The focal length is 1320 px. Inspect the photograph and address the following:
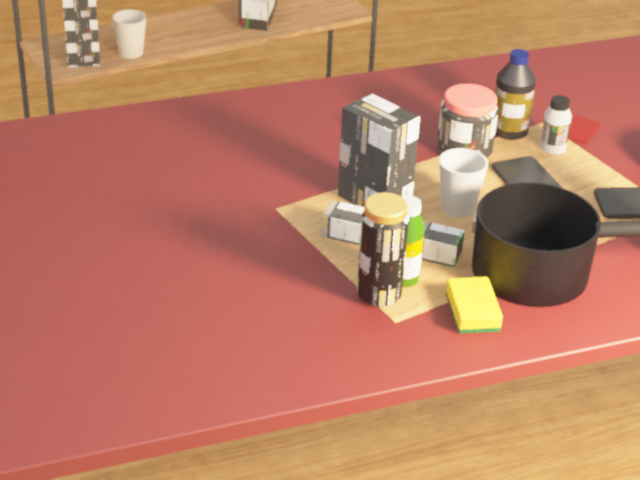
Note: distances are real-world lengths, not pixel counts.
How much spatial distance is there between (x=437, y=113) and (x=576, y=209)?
0.429m

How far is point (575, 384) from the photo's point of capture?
2.960 m

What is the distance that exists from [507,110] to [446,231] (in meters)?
0.347

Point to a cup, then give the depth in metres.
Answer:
(461, 181), 1.924 metres

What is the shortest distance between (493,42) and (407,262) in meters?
2.651

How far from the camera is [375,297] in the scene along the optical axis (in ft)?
5.825

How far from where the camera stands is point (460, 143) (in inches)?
81.62

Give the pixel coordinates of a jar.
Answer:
(382,249)

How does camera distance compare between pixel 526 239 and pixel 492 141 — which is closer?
pixel 526 239

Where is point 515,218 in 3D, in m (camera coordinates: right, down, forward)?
(0.283, -0.031, 1.912)

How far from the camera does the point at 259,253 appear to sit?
1882 millimetres

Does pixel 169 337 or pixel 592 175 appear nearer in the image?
pixel 169 337

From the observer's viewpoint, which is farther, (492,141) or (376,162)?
(492,141)

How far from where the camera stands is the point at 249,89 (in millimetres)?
2272

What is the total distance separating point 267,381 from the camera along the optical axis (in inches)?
65.37

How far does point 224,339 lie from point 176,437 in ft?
0.615

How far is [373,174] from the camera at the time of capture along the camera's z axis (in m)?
1.931

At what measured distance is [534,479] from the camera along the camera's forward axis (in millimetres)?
2715

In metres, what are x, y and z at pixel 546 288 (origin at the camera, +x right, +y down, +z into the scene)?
(0.306, 0.066, 1.783)
